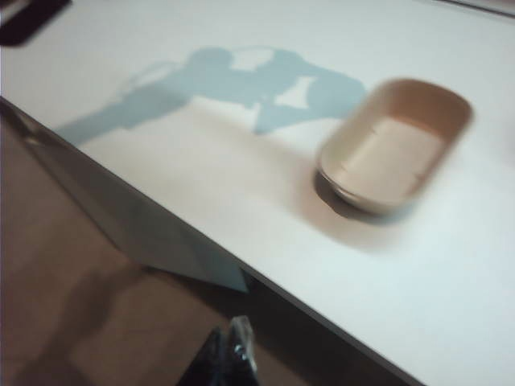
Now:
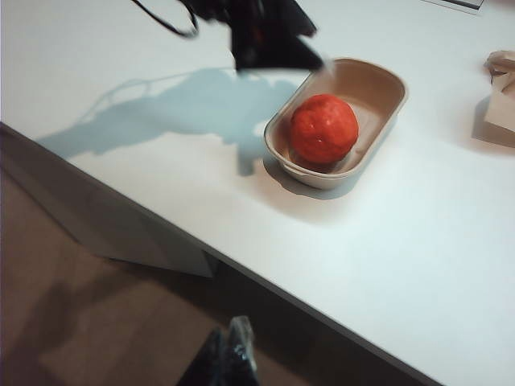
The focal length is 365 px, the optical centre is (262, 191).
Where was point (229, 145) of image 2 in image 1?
[278, 162]
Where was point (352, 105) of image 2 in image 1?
[411, 127]
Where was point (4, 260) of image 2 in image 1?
[50, 259]
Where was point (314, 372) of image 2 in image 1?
out of view
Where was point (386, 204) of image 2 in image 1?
[447, 237]
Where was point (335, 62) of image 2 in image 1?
[396, 82]
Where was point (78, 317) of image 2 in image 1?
[114, 321]
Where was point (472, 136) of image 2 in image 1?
out of view
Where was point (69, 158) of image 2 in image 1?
[120, 168]
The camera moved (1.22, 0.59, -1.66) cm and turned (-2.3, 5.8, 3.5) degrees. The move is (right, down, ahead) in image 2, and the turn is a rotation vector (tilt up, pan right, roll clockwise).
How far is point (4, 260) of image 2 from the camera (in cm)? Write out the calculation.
Same point in image 1: (50, 259)
Lens distortion: small
With the camera's turn undone = (50, 259) rotated by (2.3, -5.8, -3.5) degrees = (4, 263)
Shift in y = 263 - 260 = 3 px, too small to triangulate
Depth ≈ 118.4 cm
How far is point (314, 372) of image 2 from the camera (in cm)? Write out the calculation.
Same point in image 1: out of view, so can't triangulate
Depth ≈ 95.7 cm
